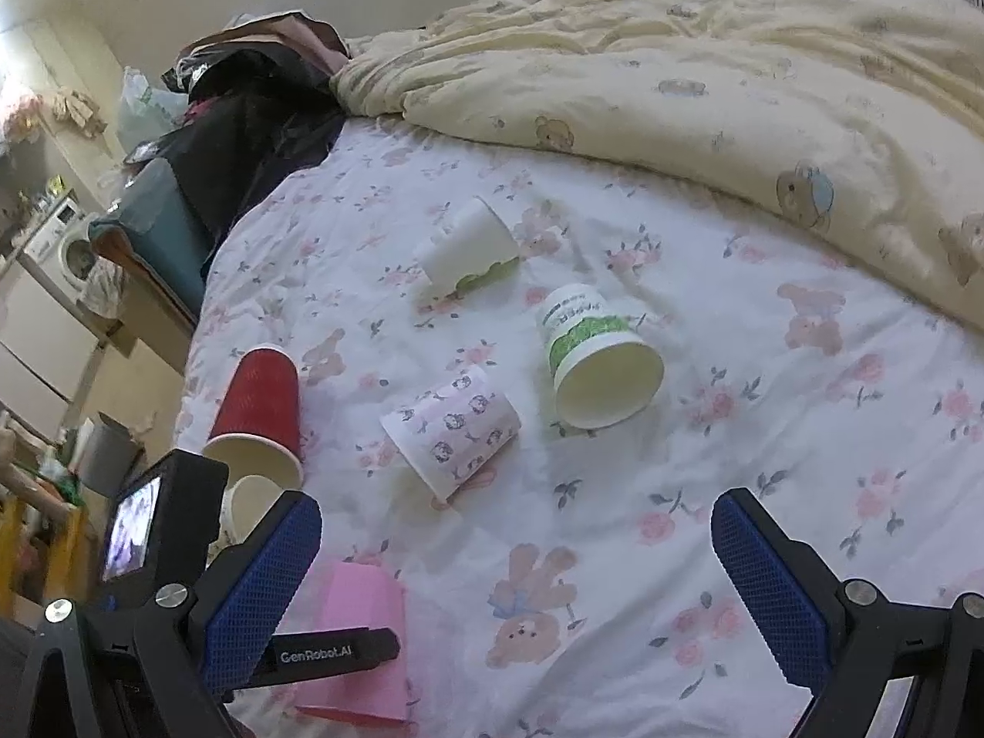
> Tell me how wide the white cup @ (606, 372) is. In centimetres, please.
6.1 centimeters, roughly.
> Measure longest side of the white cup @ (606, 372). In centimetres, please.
I'd say 9.3 centimeters.
